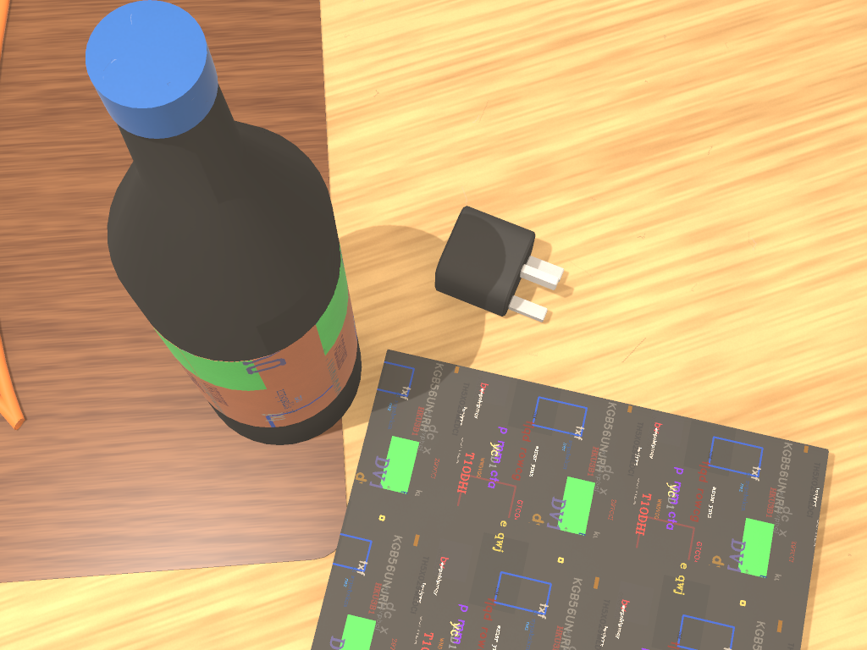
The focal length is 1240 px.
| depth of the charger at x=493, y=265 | 22.6 inches |
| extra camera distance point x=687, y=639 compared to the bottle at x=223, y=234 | 6.7 inches |
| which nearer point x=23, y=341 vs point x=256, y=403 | Point x=256, y=403 |
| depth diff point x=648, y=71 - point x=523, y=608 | 3.8 inches |
